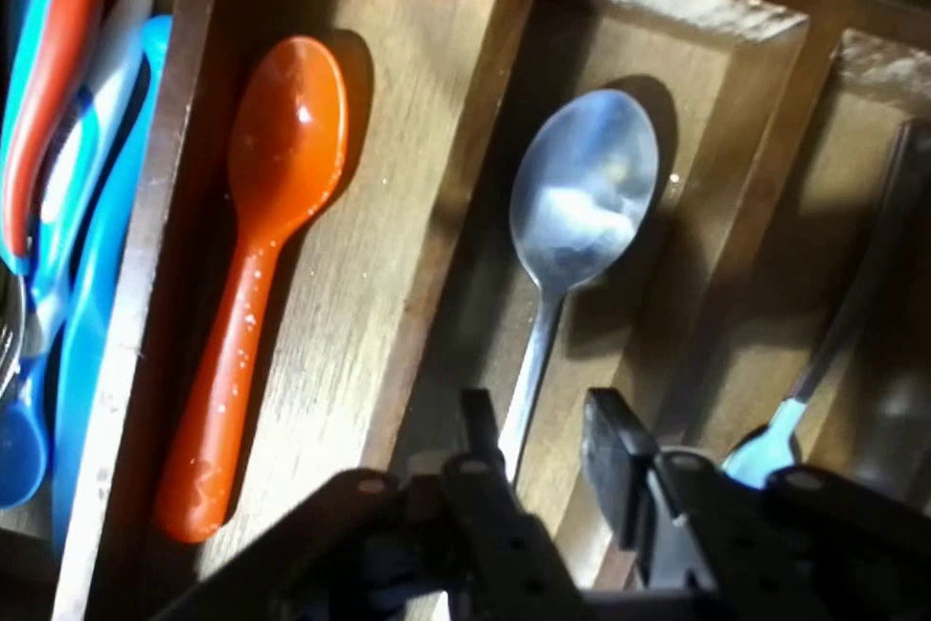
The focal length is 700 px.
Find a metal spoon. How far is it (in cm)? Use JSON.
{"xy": [584, 182], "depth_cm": 19.9}
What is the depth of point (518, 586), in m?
0.09
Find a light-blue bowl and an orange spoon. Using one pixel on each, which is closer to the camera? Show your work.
Light-blue bowl: pixel (769, 444), depth ~ 22.5 cm
Orange spoon: pixel (287, 144), depth ~ 20.0 cm
Depths: 20.0 < 22.5
Closer to the camera: orange spoon
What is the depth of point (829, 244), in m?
0.21
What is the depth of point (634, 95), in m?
0.21
